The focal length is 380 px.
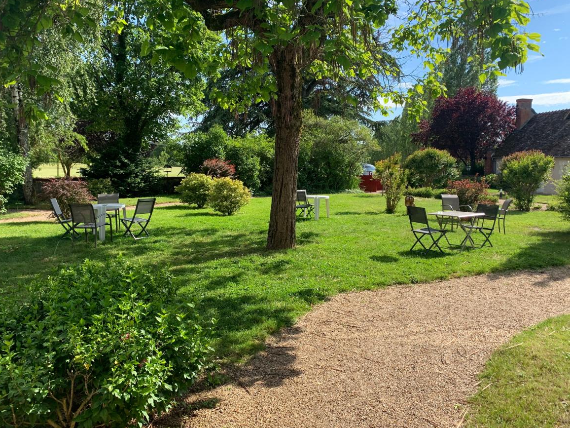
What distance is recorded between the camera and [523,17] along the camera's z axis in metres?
4.01

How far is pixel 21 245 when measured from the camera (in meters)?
8.55

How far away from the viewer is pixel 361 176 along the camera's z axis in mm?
30181

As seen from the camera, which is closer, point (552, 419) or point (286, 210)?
point (552, 419)

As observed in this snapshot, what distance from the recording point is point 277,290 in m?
5.62

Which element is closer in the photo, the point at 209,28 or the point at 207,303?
the point at 207,303

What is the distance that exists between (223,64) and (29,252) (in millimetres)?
5456

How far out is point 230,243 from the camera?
29.6 ft

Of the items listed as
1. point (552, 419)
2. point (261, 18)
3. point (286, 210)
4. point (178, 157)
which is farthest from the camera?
point (178, 157)

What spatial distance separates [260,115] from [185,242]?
21708 millimetres

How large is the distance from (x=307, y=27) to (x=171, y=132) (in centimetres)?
2372

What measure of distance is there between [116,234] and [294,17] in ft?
24.1

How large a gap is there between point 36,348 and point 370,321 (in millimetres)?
3485

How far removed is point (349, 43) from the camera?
4.57 meters

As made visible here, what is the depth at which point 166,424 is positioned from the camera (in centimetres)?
270

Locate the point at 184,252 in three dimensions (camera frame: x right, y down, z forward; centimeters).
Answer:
(-212, 80, 813)

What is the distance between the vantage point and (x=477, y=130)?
31.4 metres

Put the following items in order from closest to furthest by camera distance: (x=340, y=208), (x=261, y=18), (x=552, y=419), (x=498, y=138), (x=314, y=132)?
(x=552, y=419) < (x=261, y=18) < (x=340, y=208) < (x=314, y=132) < (x=498, y=138)

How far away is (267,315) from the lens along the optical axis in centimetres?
472

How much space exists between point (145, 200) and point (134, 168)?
14.4 m

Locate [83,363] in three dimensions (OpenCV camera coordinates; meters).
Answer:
(-1.04, 0.77, 2.01)

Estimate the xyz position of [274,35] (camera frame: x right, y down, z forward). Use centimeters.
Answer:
(-12, -203, 432)
